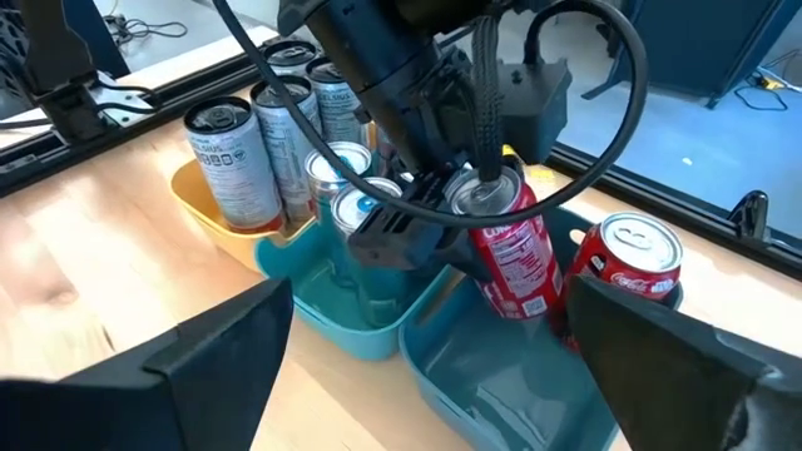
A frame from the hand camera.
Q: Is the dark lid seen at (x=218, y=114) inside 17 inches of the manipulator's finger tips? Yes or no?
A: Yes
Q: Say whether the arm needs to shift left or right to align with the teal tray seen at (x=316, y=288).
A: Easy: left.
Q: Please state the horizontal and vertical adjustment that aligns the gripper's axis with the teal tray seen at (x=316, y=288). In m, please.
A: In the gripper frame, pointing the fingers straight at the teal tray seen at (x=316, y=288) calls for a shift of 0.094 metres to the left and 0.145 metres down.
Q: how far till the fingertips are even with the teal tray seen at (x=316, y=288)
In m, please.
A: 0.257 metres from the fingertips.
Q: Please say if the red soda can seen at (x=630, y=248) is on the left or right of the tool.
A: Going by the photo, right.
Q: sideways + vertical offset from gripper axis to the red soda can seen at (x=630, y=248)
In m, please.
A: Move 0.150 metres to the right and 0.060 metres down.
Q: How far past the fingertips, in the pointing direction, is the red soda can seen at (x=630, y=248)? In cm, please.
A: Approx. 16.3 centimetres.
